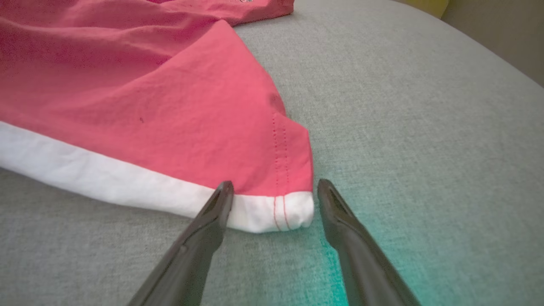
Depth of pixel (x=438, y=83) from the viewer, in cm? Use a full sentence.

The estimated depth of pixel (x=438, y=83) from the camera is 17 centimetres.

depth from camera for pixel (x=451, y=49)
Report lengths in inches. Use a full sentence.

The camera sees pixel (x=451, y=49) at a depth of 8 inches.

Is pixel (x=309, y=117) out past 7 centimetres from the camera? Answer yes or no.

Yes.

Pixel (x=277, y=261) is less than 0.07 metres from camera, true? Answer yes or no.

No.

